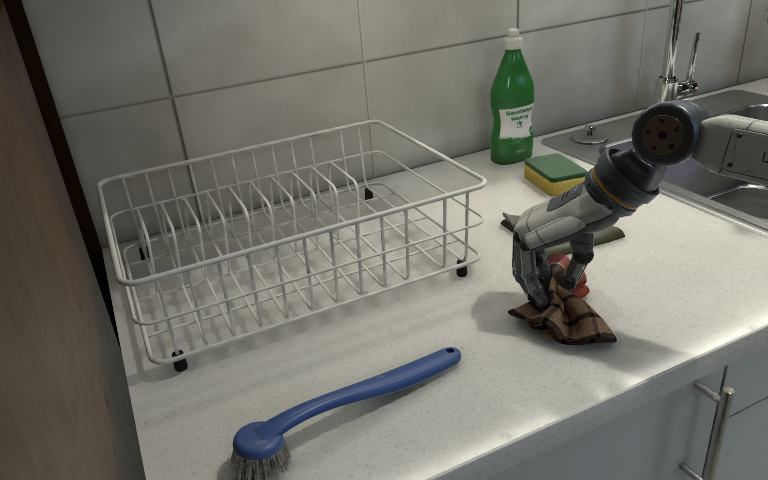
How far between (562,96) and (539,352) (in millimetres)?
712

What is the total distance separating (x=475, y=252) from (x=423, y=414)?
27.2 cm

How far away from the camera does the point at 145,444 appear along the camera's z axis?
0.586 metres

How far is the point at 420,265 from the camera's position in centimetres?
83.4

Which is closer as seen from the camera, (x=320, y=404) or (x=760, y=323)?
(x=320, y=404)

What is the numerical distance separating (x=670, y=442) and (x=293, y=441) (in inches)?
18.07

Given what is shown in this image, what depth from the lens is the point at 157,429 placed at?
60.2 cm

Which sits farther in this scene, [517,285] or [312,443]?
[517,285]

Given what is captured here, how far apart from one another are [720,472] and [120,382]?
0.801 m

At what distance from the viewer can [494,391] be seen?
611 millimetres

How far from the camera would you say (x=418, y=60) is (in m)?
1.061

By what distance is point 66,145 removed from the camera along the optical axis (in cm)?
87.9

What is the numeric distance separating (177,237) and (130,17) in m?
0.315

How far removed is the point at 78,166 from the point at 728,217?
90.2 cm

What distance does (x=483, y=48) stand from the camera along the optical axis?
1.107m

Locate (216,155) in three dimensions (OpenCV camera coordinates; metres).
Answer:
(-0.238, -0.120, 0.909)

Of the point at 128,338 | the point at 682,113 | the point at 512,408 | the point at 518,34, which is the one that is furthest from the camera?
the point at 518,34

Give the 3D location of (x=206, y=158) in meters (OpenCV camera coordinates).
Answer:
(-0.251, -0.115, 0.904)

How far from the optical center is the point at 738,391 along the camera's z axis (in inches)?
30.60

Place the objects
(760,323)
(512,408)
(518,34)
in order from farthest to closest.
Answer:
(518,34) > (760,323) > (512,408)

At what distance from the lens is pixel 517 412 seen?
58.4 cm

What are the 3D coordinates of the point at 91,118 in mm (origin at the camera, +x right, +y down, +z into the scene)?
(-402, -167, 878)

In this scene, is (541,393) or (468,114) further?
(468,114)
